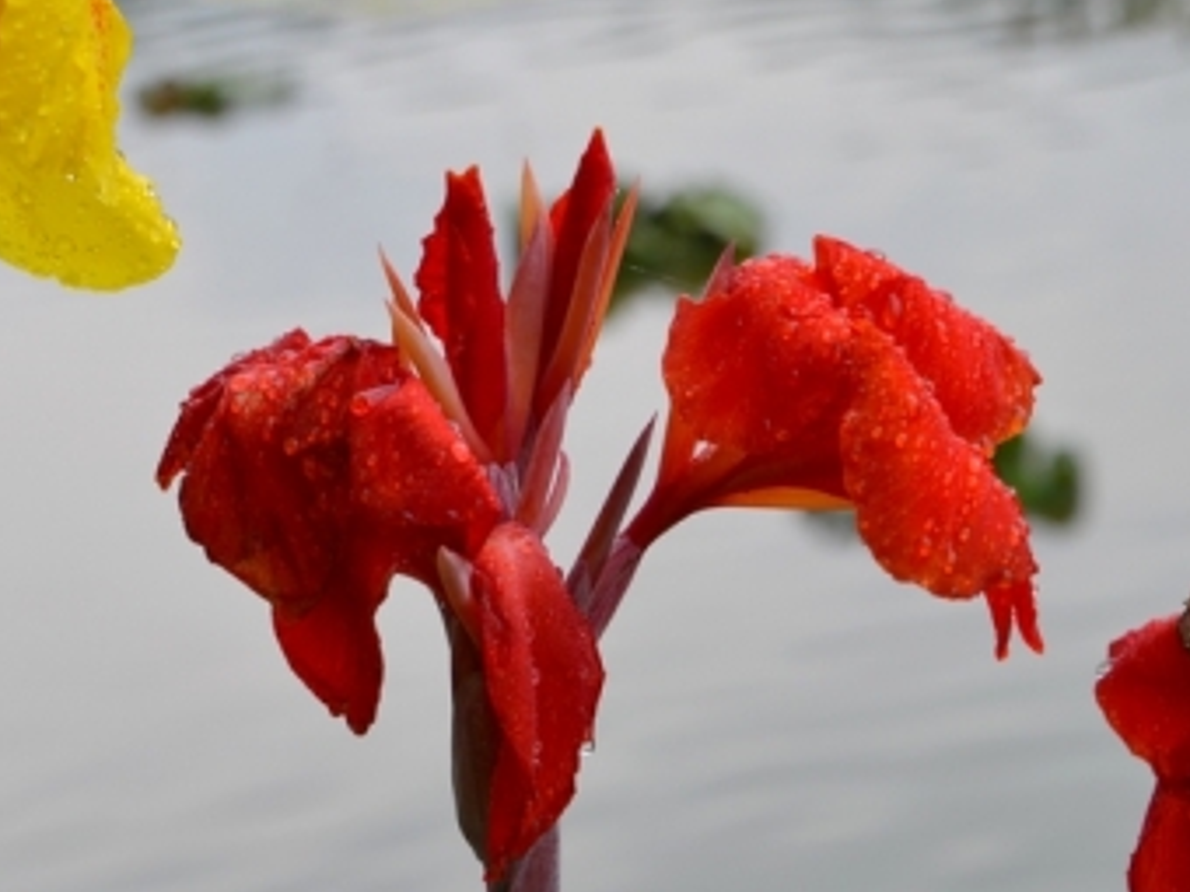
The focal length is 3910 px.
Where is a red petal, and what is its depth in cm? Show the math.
Position in the image: (327, 498)
Opposite edges: (285, 337), (372, 718)
Apparent size = √((372 − 285)² + (718 − 337)²) = 391 px
Actual size ≈ 7.4 cm
Distance from the camera = focal length × actual size / apparent size = 3910 × 7.4 / 391 = 74.0 cm
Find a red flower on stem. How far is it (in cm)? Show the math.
Position in the image: (428, 494)
Opposite edges: (449, 180), (484, 872)
Apparent size = √((484 − 449)² + (872 − 180)²) = 693 px
Actual size ≈ 13.1 cm
Distance from the camera = focal length × actual size / apparent size = 3910 × 13.1 / 693 = 73.9 cm
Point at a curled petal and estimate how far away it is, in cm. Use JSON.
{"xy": [68, 127], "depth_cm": 74.8}
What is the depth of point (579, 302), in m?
0.745
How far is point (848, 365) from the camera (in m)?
0.721
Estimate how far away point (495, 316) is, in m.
0.754
